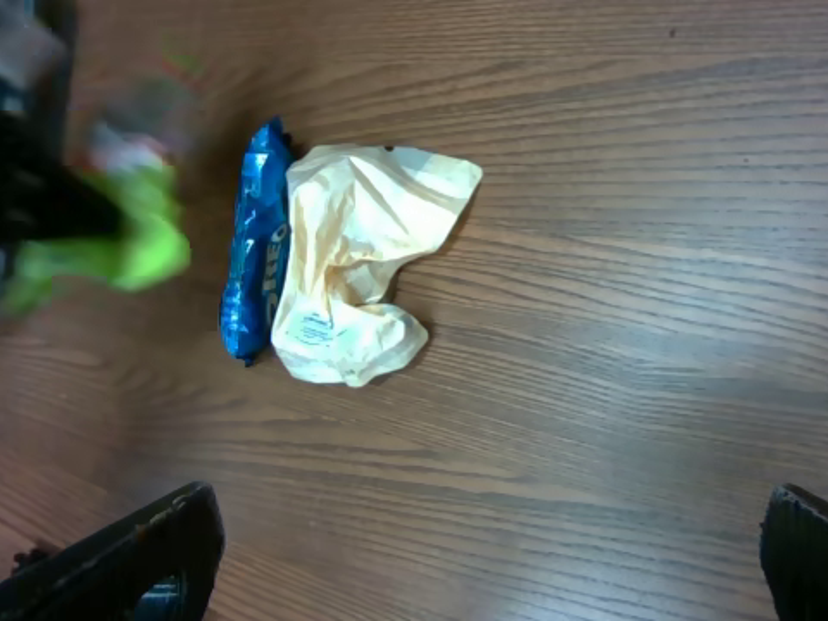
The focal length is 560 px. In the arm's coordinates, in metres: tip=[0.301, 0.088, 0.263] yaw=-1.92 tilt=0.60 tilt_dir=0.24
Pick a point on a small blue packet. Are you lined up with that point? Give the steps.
Small blue packet: at (261, 233)
Spot straight below the gripper: (645, 387)
Offset right in the picture ≈ -0.274 m
Offset up in the picture ≈ 0.107 m
Picture right, in the arm's axes = (cos(yaw), sin(yaw)) = (cos(-1.92), sin(-1.92)) = (-0.342, -0.940)
Picture up, in the arm's axes = (-sin(yaw), cos(yaw)) = (0.940, -0.342)
Move = offset right × picture right + offset up × picture up = -0.274 × (-0.342, -0.940) + 0.107 × (0.940, -0.342) = (0.194, 0.221) m
Target = tip + move = (0.301, 0.088) + (0.194, 0.221) = (0.495, 0.309) m
Length of the move = √(0.194² + 0.221²) = 0.294 m
Lined up (within 0.02 m)? 0.294 ≥ 0.02, so no
